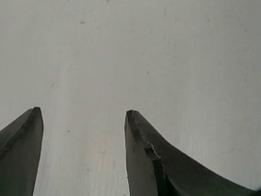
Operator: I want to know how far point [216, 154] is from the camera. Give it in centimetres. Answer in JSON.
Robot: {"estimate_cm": 33.0}
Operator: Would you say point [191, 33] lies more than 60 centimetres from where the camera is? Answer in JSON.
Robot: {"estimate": false}
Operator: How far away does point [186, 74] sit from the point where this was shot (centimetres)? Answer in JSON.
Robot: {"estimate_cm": 33.6}
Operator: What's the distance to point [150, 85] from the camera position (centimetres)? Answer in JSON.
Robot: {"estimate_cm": 32.5}
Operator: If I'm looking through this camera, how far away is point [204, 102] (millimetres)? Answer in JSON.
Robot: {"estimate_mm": 336}
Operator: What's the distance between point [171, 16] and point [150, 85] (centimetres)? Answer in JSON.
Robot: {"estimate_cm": 7.0}
